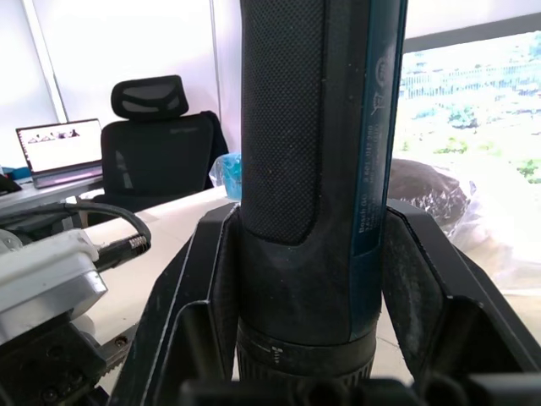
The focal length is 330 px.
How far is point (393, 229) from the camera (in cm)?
7.7
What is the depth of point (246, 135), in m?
0.08
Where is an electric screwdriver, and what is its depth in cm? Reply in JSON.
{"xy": [322, 58], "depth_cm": 6.3}
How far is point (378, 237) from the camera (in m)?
0.07
